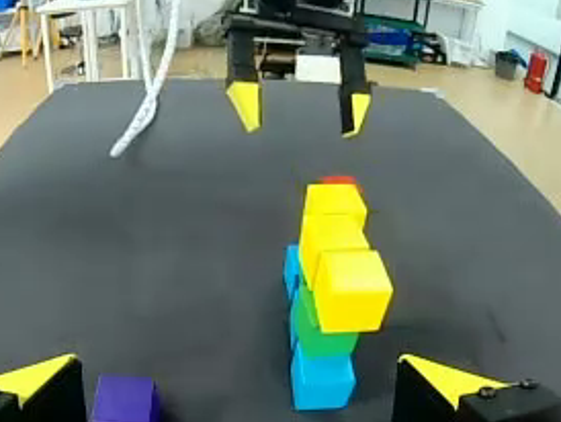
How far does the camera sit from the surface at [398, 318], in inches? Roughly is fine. 12 inches
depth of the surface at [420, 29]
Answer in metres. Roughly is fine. 3.87 metres
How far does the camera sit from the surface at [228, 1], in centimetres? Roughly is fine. 376 centimetres
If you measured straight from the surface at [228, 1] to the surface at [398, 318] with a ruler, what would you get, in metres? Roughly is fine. 4.07 metres
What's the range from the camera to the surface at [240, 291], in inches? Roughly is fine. 12 inches
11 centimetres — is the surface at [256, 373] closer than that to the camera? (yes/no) no
